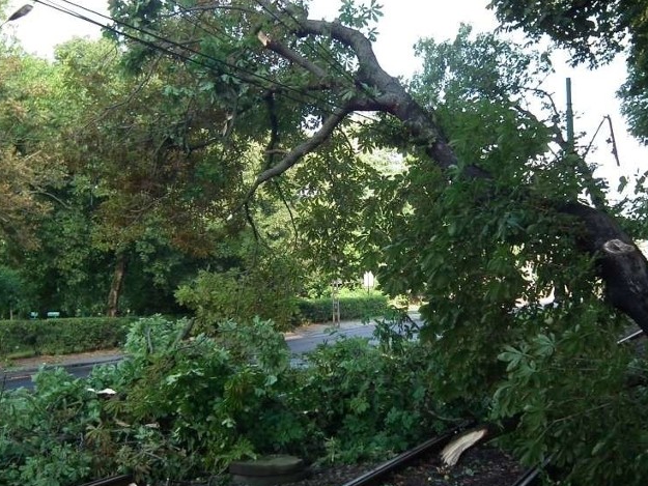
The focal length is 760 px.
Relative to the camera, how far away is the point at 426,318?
8610 millimetres

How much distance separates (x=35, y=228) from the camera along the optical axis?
27.7 m

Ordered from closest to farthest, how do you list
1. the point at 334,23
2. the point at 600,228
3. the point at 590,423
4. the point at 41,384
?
1. the point at 590,423
2. the point at 600,228
3. the point at 41,384
4. the point at 334,23

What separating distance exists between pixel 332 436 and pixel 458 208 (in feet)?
13.8

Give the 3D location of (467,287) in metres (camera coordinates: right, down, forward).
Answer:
(1.55, 0.48, 8.19)

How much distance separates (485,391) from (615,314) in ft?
6.01

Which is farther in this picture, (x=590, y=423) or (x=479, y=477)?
(x=479, y=477)

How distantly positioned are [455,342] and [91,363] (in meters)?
18.2

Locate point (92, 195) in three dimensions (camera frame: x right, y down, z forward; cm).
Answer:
(-855, -178, 2868)

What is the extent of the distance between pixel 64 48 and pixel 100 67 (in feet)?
71.5

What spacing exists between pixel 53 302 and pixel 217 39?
2584 centimetres

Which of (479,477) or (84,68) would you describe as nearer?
(479,477)

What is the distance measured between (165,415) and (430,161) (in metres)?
4.48

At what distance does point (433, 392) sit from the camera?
9451mm

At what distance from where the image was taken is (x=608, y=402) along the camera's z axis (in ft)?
22.3

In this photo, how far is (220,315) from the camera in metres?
11.1

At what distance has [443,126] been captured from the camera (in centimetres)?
1005

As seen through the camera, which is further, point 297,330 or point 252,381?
point 297,330

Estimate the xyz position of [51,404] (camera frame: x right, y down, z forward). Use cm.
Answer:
(-324, 192, 931)

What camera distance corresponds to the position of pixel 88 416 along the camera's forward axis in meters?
9.24

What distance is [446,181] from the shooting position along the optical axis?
8.89 meters

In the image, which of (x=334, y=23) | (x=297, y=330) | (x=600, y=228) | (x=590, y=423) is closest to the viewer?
(x=590, y=423)

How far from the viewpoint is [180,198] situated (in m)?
12.6
